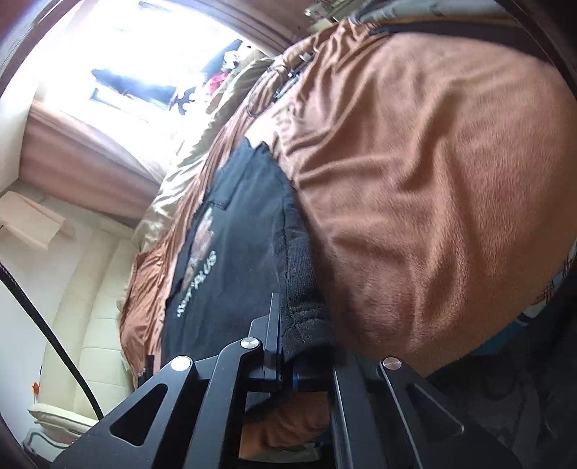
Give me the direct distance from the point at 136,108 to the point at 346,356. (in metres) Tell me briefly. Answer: ~2.31 m
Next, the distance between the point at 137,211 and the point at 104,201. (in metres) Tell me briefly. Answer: Somewhere around 0.33 m.
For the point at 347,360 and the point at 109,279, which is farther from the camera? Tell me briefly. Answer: Probably the point at 109,279.
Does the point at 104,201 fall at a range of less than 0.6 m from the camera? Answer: no
